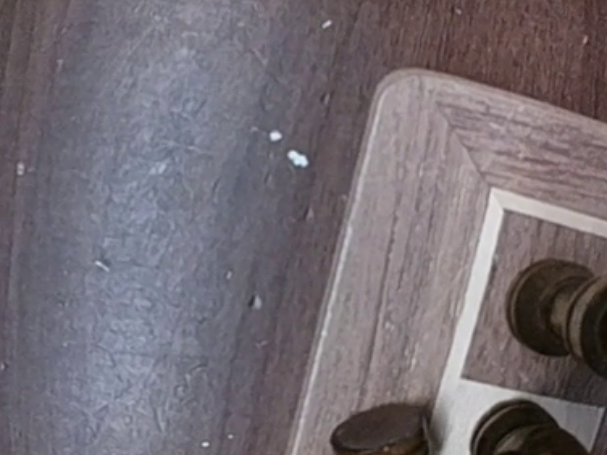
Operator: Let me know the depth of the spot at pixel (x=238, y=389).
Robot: I'd say 4.7 inches.
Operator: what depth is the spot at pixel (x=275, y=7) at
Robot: I'd estimate 4.8 inches.
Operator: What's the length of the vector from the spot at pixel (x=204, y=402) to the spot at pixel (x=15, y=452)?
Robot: Around 2.3 inches.
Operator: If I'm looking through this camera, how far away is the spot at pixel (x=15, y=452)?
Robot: 4.8 inches.
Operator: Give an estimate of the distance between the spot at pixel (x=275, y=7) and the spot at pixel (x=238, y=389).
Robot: The distance is about 3.4 inches.
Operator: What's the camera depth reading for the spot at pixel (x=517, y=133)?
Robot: 3.6 inches or so.
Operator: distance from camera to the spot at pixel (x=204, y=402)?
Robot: The camera is 4.7 inches from the spot at pixel (x=204, y=402).
